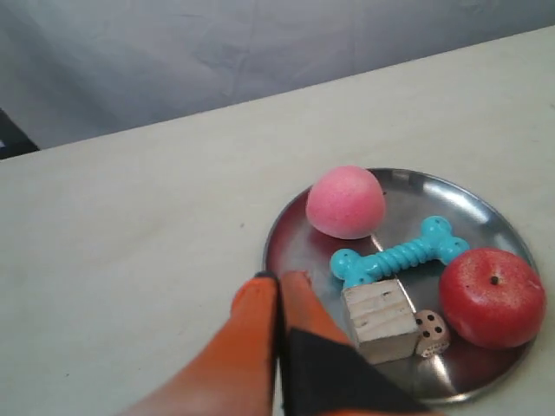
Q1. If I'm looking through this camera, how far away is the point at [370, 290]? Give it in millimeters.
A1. 370 millimeters

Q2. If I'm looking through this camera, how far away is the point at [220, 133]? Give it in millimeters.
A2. 623 millimeters

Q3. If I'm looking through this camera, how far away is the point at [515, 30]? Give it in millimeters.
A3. 880 millimeters

